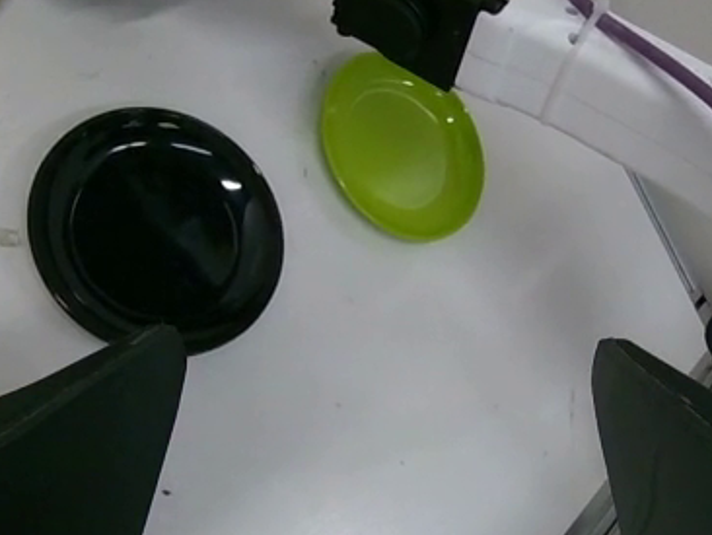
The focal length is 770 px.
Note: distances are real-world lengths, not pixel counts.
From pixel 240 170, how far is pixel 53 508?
39.8cm

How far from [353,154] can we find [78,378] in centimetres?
45.1

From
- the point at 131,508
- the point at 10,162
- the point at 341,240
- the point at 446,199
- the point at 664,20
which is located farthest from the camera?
the point at 664,20

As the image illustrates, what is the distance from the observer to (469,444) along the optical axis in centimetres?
55.9

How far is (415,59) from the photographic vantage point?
378mm

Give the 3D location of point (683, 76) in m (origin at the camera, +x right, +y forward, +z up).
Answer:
(0.148, 0.334, 0.086)

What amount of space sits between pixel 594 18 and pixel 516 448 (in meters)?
0.34

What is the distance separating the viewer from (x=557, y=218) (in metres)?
0.68

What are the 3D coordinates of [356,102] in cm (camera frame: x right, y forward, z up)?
(0.1, 56.6, 12.2)

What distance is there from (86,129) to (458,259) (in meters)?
0.29

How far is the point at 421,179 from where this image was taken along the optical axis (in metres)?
0.58

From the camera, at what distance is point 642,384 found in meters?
0.11

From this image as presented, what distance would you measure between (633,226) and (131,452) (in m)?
0.69

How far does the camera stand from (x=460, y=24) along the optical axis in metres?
0.35

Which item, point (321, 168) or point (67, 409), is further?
point (321, 168)

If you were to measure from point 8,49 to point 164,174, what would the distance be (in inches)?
4.28

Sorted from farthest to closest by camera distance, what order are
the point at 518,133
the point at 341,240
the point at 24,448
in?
the point at 518,133, the point at 341,240, the point at 24,448

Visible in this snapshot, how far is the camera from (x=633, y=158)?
361 mm

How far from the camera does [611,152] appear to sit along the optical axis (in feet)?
1.20

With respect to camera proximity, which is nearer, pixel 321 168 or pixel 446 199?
pixel 321 168

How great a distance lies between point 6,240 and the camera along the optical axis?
1.380 feet

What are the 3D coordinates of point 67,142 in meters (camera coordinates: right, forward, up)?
(-0.159, 0.433, 0.069)

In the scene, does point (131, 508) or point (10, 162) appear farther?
point (10, 162)
